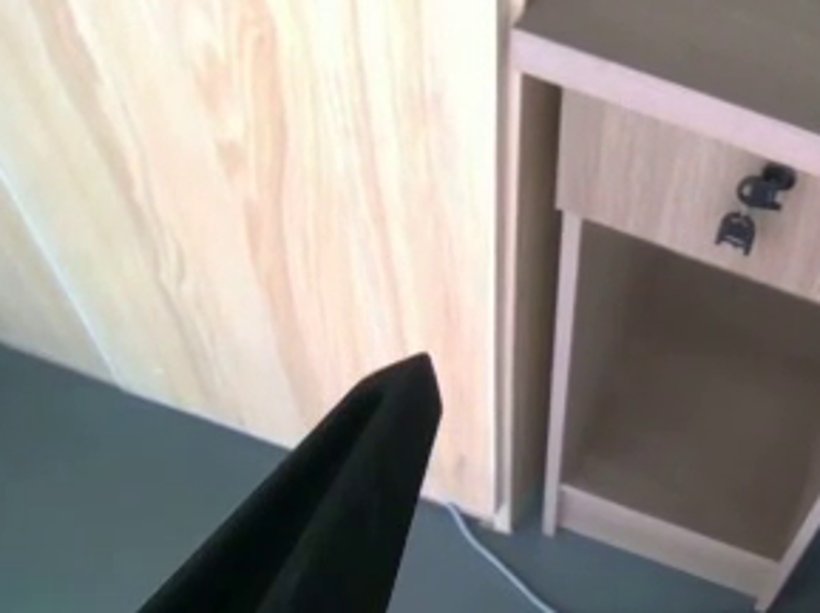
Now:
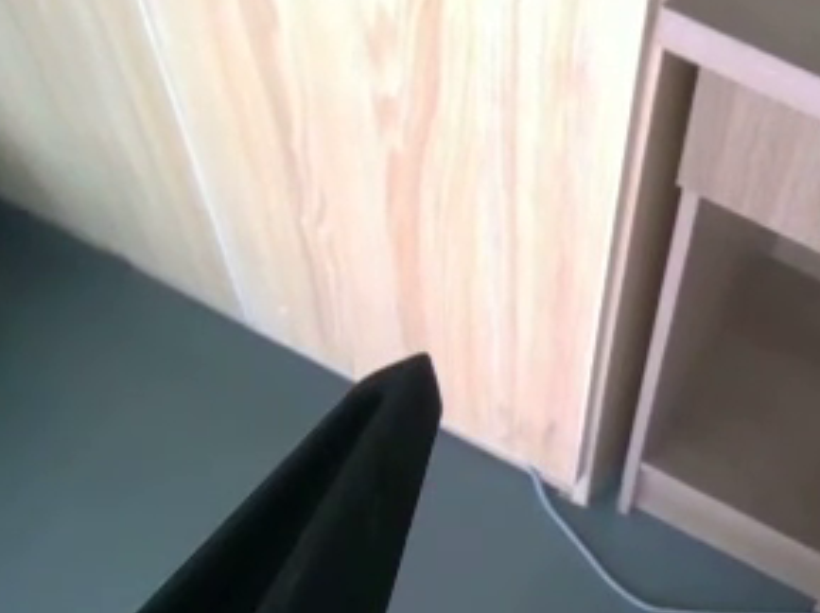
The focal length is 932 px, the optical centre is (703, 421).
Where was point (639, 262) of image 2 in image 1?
[529, 288]
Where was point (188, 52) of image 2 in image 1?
[2, 111]
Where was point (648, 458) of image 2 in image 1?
[567, 479]
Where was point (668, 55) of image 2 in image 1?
[527, 78]
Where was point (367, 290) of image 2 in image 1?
[244, 343]
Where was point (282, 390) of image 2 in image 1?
[170, 452]
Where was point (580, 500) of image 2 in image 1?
[503, 528]
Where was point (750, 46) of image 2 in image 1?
[612, 62]
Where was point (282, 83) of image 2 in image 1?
[114, 137]
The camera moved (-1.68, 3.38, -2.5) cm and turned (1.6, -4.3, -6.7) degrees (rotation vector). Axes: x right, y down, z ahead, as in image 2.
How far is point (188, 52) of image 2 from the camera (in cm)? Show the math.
In image 1: (2, 111)
Lens distortion: small
Without the rotation = (2, 111) rotated by (-1.6, 4.3, 6.7) degrees = (148, 83)
Shift in x = 148 - 188 = -40 px
Pixels from centre = 148 - 703 = -555 px
Depth = (focal length * move right - pixels from centre * move ahead) / shift = (932 * (-1.68) - (-555) * (-2.5)) / (-40) = (-1565.76 - 1387.5) / (-40) = -2953.26 / (-40) = 73.8 cm
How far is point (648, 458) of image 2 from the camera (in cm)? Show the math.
In image 1: (567, 479)
Lens distortion: small
Without the rotation = (567, 479) rotated by (-1.6, 4.3, 6.7) degrees = (630, 492)
Shift in y = 492 - 458 = 34 px
Pixels from centre = 492 - 421 = 71 px
Depth = (focal length * move down - pixels from centre * move ahead) / shift = (932 * 3.38 - 71 * (-2.5)) / 34 = (3150.16 - (-177.5)) / 34 = 3327.66 / 34 = 97.9 cm
